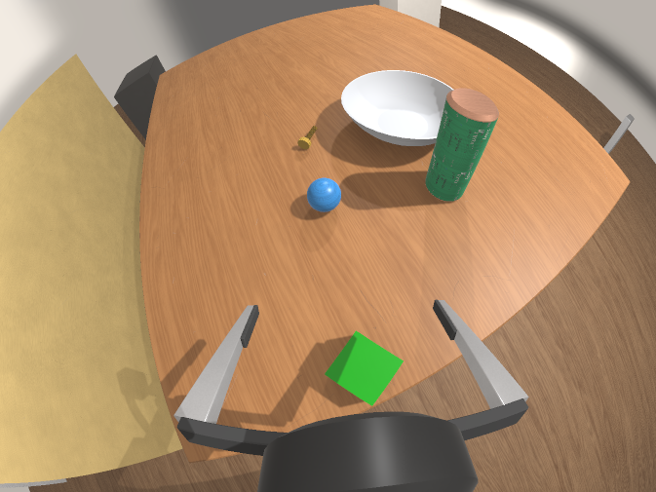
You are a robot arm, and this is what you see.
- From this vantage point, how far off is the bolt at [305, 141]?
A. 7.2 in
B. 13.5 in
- B
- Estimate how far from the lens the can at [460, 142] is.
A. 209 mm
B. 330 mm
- A
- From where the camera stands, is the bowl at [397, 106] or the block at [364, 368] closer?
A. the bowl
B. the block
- B
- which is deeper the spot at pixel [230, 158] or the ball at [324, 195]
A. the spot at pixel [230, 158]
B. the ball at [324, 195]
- A
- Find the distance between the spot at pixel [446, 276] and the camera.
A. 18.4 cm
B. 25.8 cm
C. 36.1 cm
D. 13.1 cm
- B
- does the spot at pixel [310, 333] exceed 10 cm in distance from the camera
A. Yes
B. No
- A
